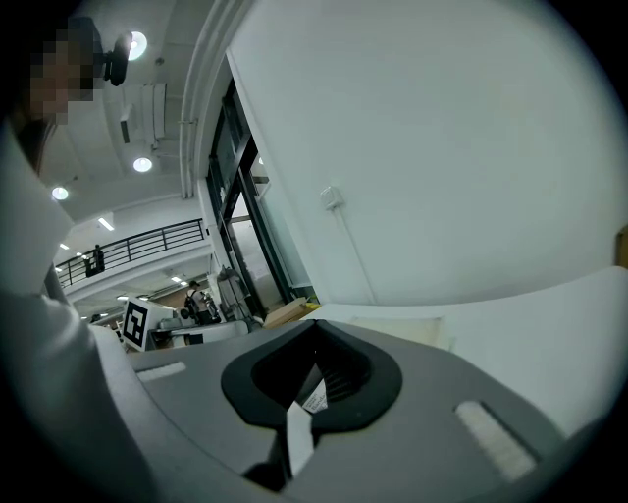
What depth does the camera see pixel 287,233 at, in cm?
162.7
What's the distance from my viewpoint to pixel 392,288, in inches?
22.1
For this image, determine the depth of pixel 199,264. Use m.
4.477
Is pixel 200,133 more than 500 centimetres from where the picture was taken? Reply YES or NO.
NO.
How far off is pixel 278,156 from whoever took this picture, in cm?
84.4
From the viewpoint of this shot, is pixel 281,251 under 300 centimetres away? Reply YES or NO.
YES.
